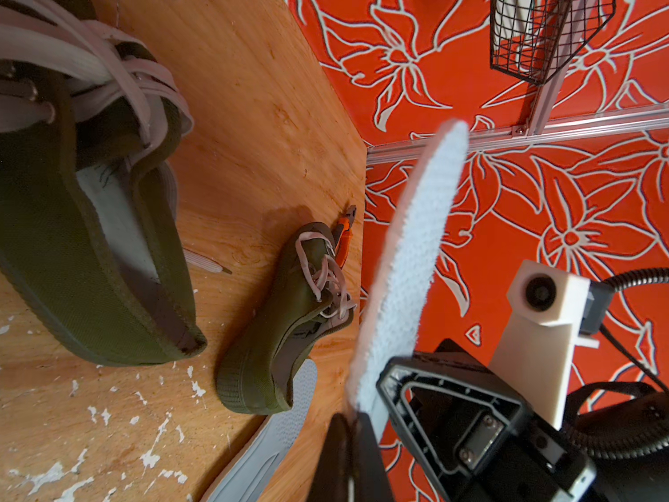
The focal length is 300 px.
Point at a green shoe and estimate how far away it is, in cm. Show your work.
Location: (308, 308)
Endpoints: (247, 413), (333, 254)
Apparent size = √((333 - 247)² + (413 - 254)²) = 181 px
Real size ≈ 19.5 cm
Depth = focal length × real size / apparent size = 300 × 19.5 / 181 = 32.3 cm
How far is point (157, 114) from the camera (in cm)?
15.0
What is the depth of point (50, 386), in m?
0.176
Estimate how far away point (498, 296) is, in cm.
67.9
